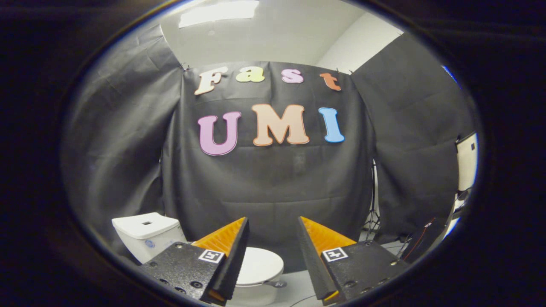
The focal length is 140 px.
Which of the spot at pixel x=332, y=141 or the spot at pixel x=217, y=73 is the shorter distance from the camera?
Options: the spot at pixel x=332, y=141 | the spot at pixel x=217, y=73
the spot at pixel x=332, y=141
Compared with the spot at pixel x=253, y=200, is the spot at pixel x=180, y=96 farther from the camera?
Options: No | Yes
Yes
What is the depth value of the spot at pixel x=286, y=143?
Options: 3.772 meters | 1.401 meters | 2.299 meters | 0.854 meters
0.854 meters
